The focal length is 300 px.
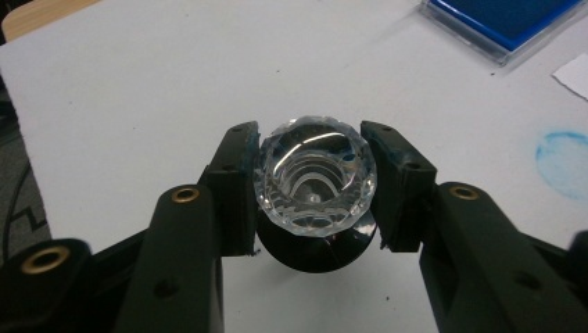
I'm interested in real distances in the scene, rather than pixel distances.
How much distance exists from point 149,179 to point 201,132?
0.050 m

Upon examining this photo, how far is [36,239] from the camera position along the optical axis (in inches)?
37.68

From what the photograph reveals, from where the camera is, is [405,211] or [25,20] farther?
[25,20]

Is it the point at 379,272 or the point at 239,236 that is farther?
the point at 379,272

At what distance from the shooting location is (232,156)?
0.291ft

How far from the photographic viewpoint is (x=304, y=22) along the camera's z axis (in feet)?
0.887

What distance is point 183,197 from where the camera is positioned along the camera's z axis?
7.7 centimetres

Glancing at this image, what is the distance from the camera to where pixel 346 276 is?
17.2 cm

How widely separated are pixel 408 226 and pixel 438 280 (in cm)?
1.6

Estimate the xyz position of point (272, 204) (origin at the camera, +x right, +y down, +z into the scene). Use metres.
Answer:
(-0.007, 0.011, 0.091)

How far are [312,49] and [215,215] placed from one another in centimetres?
21.4

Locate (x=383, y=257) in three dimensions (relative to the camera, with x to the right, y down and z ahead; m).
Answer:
(0.052, 0.053, 0.175)

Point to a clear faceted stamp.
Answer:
[315,179]

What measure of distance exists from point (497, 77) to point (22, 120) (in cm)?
38.0

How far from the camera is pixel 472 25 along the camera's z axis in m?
0.231

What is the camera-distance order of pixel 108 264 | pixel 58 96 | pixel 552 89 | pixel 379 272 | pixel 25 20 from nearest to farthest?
pixel 108 264 → pixel 379 272 → pixel 552 89 → pixel 58 96 → pixel 25 20

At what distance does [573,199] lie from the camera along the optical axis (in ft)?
0.594

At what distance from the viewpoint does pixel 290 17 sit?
27.5 centimetres
